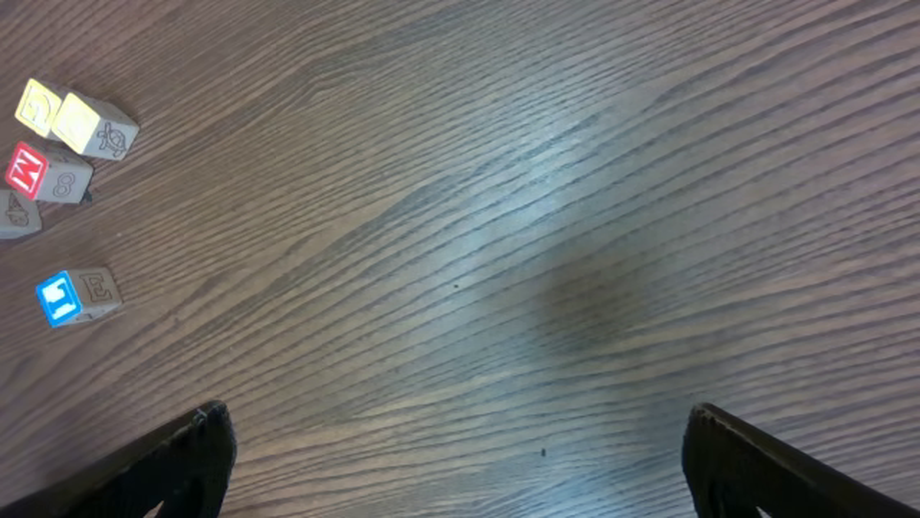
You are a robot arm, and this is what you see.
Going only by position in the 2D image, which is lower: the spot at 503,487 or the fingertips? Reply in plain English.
In the 2D image, the spot at 503,487 appears lower than the fingertips.

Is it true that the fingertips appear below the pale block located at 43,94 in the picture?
Yes.

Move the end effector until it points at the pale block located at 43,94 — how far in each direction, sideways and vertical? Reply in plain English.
Getting the TCP in line with the pale block located at 43,94 takes 27.2 centimeters left and 4.3 centimeters up.

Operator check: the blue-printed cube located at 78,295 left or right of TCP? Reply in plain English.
With the gripper as reference, the blue-printed cube located at 78,295 sits to the left.

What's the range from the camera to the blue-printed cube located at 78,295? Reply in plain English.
Along the camera's viewing axis, the blue-printed cube located at 78,295 is 30.7 centimeters out.

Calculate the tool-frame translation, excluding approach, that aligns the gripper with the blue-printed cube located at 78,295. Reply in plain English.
The in-plane displacement from the gripper axis to the blue-printed cube located at 78,295 amounts to 25.3 centimeters left and 8.0 centimeters down.

